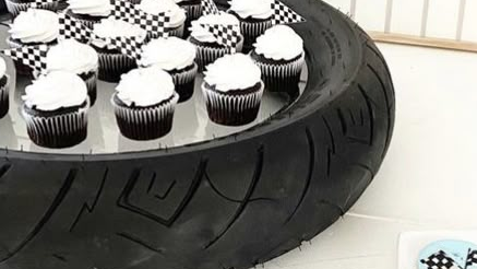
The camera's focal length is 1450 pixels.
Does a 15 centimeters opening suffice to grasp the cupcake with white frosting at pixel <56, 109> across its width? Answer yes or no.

Yes

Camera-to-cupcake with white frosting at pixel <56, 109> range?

Roughly 145 centimeters.

